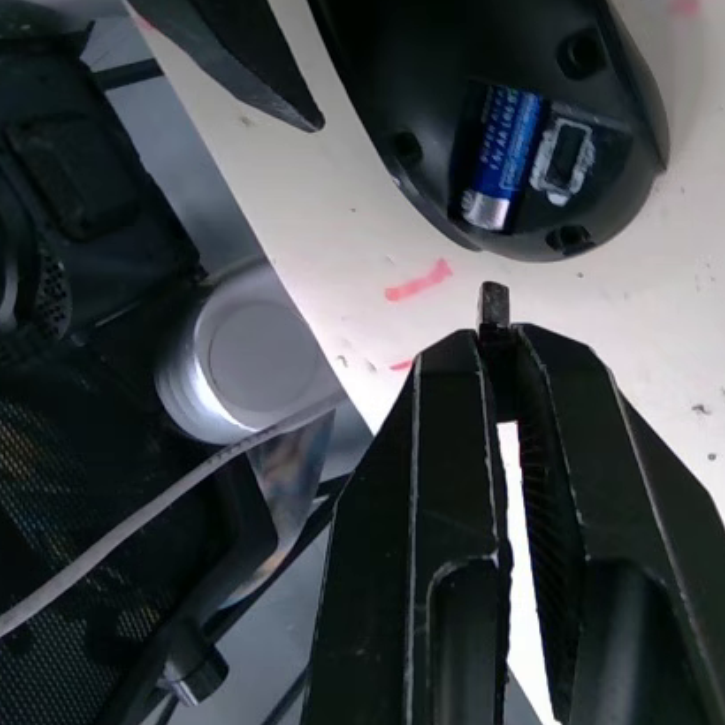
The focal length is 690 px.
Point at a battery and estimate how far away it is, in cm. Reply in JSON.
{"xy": [496, 158], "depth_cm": 14.4}
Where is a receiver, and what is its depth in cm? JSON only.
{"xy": [492, 305], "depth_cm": 10.0}
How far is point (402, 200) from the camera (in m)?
0.176
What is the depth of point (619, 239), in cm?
16.2
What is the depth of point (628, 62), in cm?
13.2
